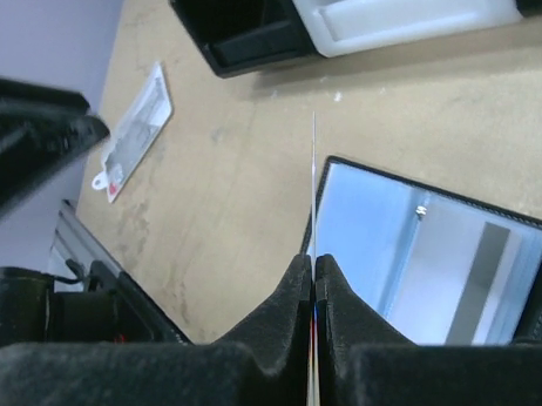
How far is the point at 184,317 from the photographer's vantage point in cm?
43.0

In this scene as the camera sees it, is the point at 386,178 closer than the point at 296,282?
No

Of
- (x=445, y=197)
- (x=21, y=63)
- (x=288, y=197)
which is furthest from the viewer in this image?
(x=21, y=63)

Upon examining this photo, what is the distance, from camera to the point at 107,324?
490 mm

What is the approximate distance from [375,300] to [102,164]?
19.01 inches

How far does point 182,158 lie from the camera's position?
18.55 inches

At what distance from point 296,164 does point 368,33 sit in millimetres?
113

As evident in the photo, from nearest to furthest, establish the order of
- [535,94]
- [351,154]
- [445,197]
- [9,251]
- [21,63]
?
[535,94] → [445,197] → [351,154] → [21,63] → [9,251]

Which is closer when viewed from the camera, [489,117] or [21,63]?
[489,117]

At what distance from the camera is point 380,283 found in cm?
25.1

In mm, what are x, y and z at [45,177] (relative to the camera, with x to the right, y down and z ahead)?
(-106, -12, 227)

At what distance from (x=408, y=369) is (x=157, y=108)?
521 millimetres

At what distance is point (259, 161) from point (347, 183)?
0.11 meters

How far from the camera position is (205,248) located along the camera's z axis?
416 millimetres

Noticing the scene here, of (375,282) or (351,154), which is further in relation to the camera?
(351,154)

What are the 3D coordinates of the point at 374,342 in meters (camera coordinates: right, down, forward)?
(0.018, 0.024, 0.078)

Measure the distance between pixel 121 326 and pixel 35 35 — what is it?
422mm

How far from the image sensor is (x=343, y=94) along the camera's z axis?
30.6 cm

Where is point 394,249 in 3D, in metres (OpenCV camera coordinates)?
(0.068, 0.025, 0.247)

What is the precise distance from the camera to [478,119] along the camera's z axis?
8.92 inches

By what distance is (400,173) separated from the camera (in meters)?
0.26

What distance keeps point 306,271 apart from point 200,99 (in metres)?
0.36

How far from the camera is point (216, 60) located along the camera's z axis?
1.178 ft
